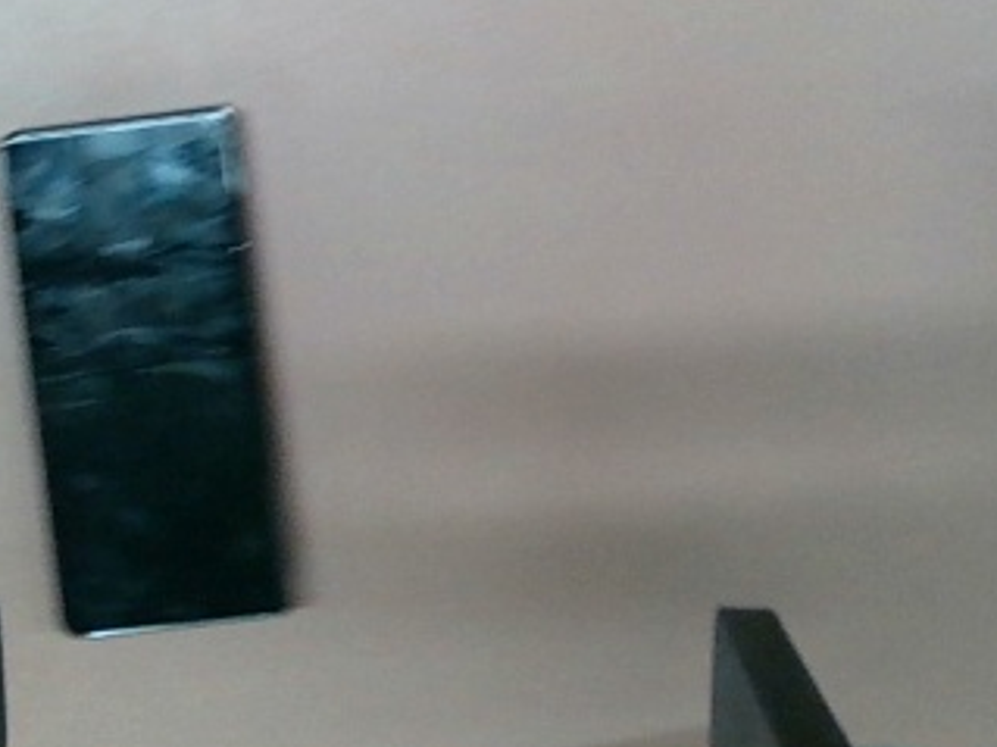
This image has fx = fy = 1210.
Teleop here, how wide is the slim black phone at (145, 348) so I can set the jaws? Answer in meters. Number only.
0.072
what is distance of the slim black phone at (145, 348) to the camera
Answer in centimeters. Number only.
37.8
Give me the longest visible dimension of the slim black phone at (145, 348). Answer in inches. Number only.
6.3
